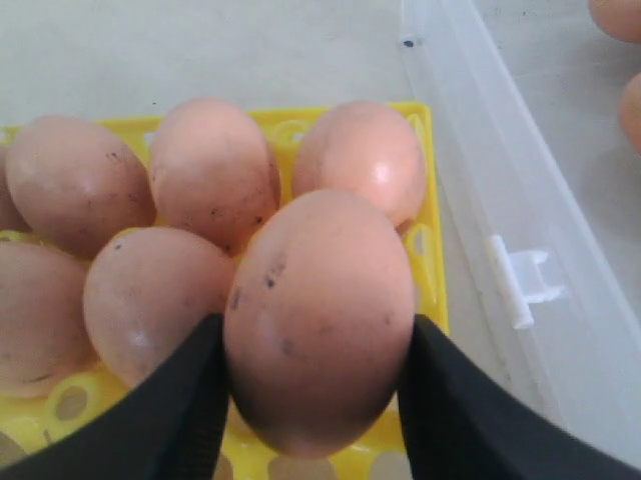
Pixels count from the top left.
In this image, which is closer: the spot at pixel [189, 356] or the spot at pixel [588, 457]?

The spot at pixel [588, 457] is closer to the camera.

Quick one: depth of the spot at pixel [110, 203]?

15.8cm.

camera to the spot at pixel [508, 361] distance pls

The camera is 16.7cm from the spot at pixel [508, 361].

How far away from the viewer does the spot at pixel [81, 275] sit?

I'd say 14.7cm.

